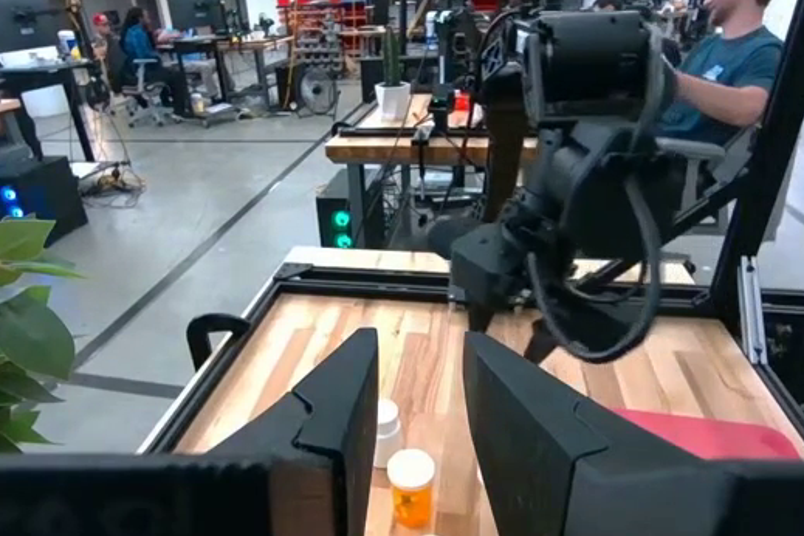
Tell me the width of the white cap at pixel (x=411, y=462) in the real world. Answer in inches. About 1.8 inches
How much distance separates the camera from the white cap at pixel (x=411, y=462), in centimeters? About 48.9 centimeters
